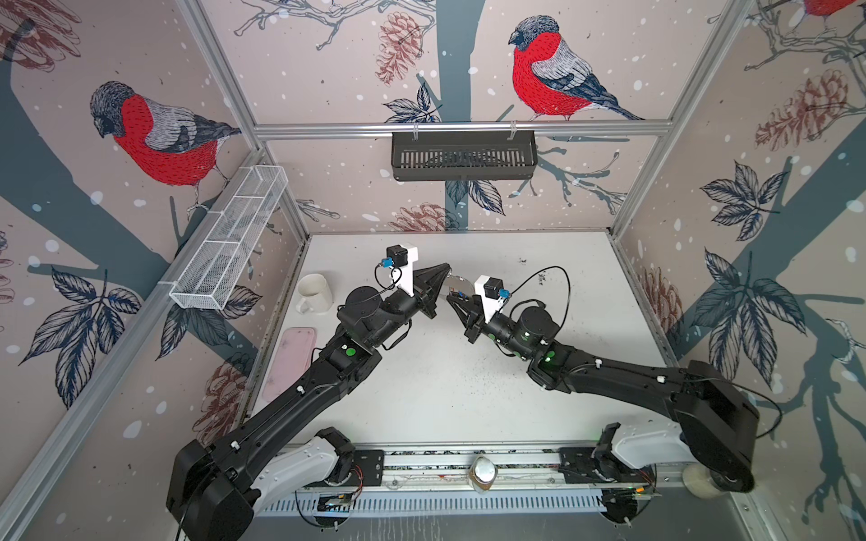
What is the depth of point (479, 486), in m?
0.66
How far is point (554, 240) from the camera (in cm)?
131.9
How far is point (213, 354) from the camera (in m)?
0.82
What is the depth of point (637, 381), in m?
0.49
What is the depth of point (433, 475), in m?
0.74
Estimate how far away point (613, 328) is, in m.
0.97
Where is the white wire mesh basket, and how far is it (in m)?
(205, 280), 0.723 m
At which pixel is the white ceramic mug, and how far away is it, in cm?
(313, 290), 101.2 cm
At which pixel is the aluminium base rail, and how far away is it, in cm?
(404, 468), 75.9 cm
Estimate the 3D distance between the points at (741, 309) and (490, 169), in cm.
74.5
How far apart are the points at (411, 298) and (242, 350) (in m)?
0.63
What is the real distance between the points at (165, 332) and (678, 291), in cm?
127.9
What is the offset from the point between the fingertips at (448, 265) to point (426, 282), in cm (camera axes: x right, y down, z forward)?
-4.2, 3.1, -5.5
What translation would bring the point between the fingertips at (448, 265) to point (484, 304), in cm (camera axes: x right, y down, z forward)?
6.9, 7.3, -2.9
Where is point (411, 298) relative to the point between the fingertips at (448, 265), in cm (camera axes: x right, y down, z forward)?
-6.9, 5.8, -6.1
